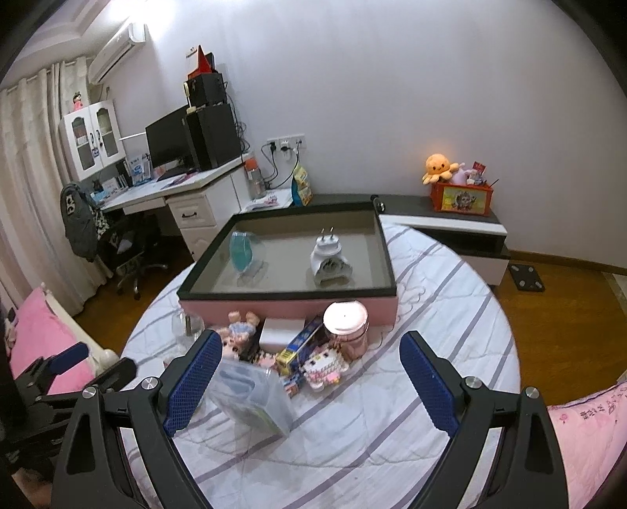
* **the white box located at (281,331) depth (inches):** 11
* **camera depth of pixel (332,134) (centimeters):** 122
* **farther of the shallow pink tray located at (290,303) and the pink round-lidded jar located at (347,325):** shallow pink tray
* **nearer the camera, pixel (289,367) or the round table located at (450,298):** pixel (289,367)
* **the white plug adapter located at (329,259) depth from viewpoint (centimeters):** 33
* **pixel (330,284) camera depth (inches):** 13
